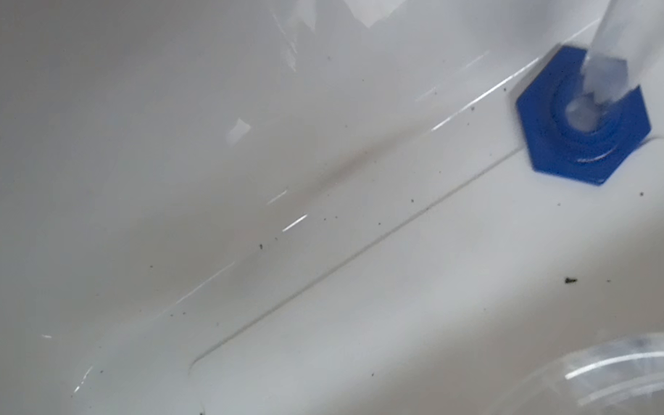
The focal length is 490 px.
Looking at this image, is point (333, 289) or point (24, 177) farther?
point (24, 177)

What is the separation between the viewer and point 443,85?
0.558 feet

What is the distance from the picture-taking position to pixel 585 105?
149 millimetres

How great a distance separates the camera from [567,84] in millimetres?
153

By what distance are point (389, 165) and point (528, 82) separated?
0.177 feet

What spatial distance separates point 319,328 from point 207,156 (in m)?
0.07

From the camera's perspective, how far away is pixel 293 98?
7.35 inches

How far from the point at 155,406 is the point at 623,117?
0.20 metres

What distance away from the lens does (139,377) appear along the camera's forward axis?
0.663 ft

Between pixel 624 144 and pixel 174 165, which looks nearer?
pixel 624 144

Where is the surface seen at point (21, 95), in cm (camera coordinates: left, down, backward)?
(11.7, -3.8, -22.6)

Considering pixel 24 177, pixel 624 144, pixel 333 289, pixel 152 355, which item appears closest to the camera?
pixel 624 144

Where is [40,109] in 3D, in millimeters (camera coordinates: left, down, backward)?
(108, -33, -222)

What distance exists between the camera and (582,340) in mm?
151

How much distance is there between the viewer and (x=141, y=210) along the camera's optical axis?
0.20 metres

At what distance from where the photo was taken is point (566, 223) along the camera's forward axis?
0.510 feet

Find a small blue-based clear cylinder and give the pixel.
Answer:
[584,124]

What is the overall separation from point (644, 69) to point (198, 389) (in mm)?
192
